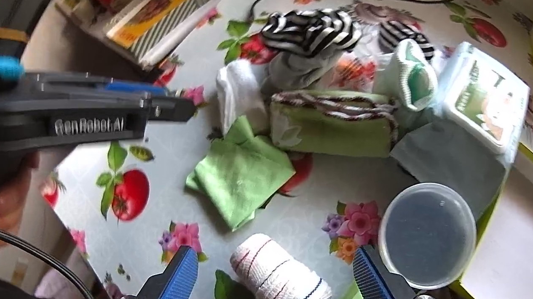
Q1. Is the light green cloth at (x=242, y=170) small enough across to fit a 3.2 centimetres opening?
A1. No

